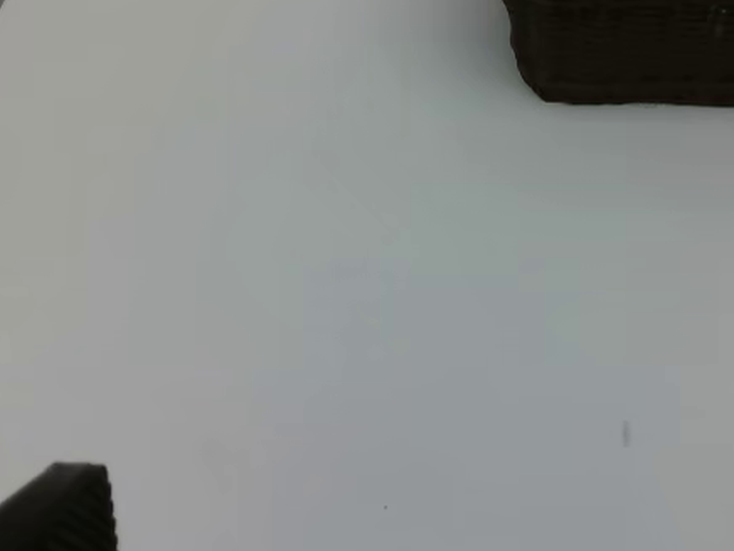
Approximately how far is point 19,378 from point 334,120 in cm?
20.1

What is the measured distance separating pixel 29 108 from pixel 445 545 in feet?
1.040

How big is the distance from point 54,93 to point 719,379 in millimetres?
365

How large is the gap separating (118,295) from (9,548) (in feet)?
1.233

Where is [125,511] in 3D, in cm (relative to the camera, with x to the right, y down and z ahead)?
(-9.2, 9.0, 40.4)

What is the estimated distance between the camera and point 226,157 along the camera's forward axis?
0.519 meters

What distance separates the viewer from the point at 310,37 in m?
0.576

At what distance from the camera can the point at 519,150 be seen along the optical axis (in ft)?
1.699

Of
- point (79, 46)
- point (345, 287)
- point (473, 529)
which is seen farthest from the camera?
point (79, 46)

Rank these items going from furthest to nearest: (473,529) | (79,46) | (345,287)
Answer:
1. (79,46)
2. (345,287)
3. (473,529)

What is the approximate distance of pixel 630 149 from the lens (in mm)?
516

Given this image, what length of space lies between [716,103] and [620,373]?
0.583 feet

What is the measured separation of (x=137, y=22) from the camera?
0.585m

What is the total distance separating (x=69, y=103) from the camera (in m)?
0.545

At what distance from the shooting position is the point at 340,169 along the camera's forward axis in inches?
20.19

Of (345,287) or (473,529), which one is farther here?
(345,287)

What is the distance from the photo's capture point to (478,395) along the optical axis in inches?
16.94

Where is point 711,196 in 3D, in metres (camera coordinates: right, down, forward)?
(0.169, -0.039, 0.494)

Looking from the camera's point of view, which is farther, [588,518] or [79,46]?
[79,46]

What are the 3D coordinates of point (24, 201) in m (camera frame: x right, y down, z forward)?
(-0.164, -0.036, 0.502)

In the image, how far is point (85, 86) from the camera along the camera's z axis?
0.553m

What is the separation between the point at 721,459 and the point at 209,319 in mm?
225
